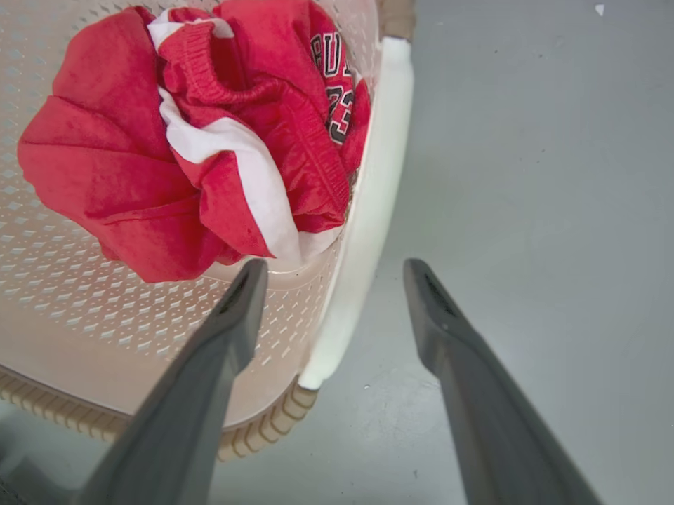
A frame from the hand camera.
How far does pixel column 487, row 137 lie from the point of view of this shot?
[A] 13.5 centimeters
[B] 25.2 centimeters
B
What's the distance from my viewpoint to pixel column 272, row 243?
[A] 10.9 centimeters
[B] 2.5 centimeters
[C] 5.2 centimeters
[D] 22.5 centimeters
D
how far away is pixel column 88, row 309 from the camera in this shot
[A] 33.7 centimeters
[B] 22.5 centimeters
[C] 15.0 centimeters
B
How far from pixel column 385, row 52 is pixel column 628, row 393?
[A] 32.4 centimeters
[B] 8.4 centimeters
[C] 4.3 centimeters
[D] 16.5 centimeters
A
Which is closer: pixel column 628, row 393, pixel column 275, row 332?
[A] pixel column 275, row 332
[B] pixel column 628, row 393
A
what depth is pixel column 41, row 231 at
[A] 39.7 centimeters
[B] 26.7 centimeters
B
